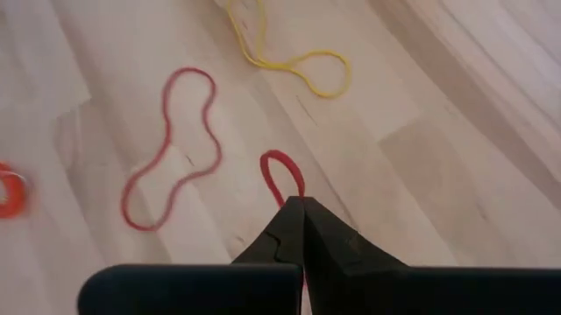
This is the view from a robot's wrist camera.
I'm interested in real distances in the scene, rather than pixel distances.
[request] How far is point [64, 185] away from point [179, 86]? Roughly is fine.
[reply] About 13 centimetres.
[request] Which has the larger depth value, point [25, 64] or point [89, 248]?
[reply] Point [25, 64].
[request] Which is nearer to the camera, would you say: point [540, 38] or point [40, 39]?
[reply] Point [540, 38].
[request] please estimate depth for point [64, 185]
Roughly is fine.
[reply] About 24 centimetres.
